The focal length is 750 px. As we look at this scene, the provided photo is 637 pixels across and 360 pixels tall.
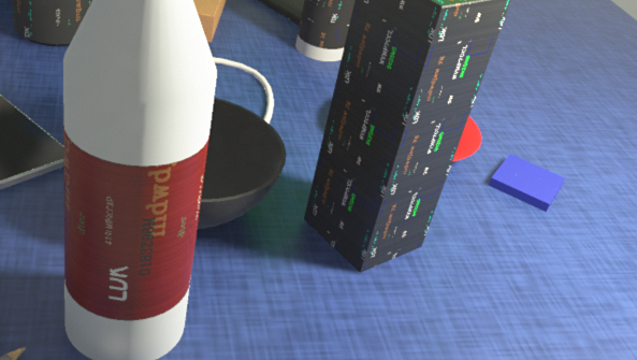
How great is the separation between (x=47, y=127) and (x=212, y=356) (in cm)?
28.4

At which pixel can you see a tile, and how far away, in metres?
(526, 182), 0.703 metres

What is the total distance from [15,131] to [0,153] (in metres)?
0.033

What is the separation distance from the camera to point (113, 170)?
36.9cm

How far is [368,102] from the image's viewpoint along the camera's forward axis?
513 mm

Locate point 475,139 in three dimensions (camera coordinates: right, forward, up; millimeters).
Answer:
(151, 730, 39)

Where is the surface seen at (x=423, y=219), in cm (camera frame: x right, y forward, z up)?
(8.1, 58.2, -3.1)

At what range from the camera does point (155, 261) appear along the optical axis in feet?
1.344

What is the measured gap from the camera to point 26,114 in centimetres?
65.0

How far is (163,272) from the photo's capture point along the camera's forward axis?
0.419 metres

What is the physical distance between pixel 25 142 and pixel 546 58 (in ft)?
2.177

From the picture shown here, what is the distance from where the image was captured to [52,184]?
57.9cm

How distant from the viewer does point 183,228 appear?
0.411 meters

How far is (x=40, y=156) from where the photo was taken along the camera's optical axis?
592 mm

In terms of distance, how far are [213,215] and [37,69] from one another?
0.305m

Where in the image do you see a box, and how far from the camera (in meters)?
[401, 104], 0.490 meters
